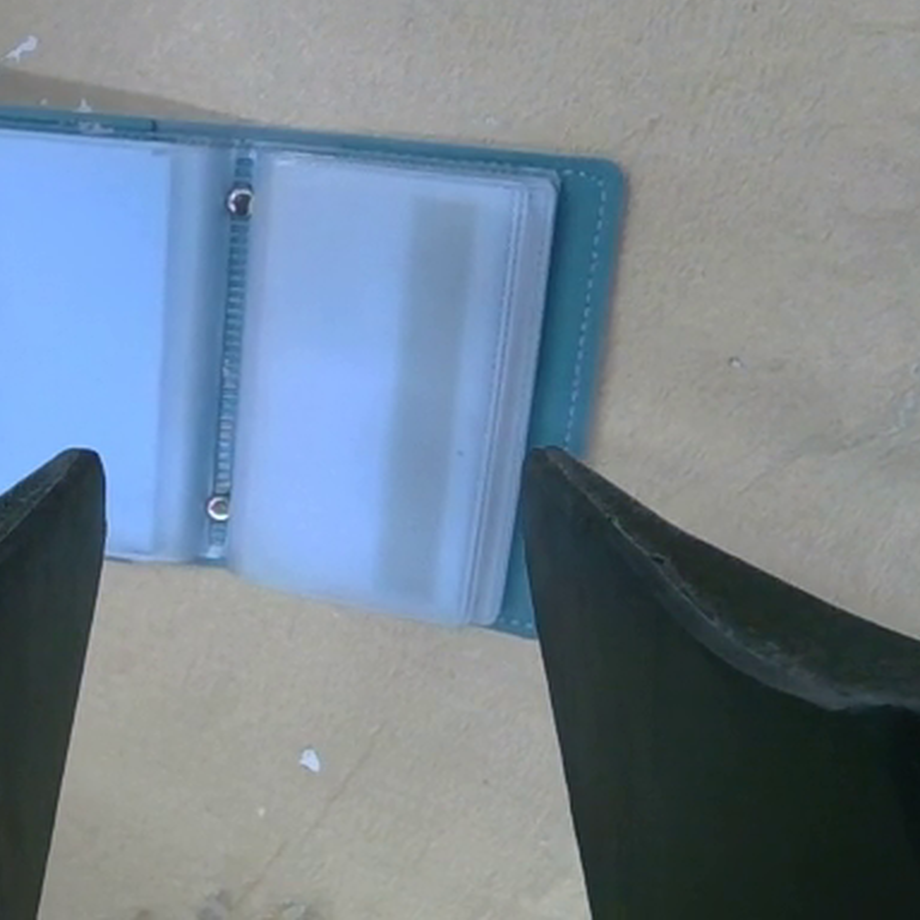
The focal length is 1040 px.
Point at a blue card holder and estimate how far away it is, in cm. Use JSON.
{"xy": [276, 310], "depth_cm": 22.3}
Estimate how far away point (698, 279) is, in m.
0.210
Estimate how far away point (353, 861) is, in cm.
26.0
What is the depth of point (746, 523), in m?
0.217
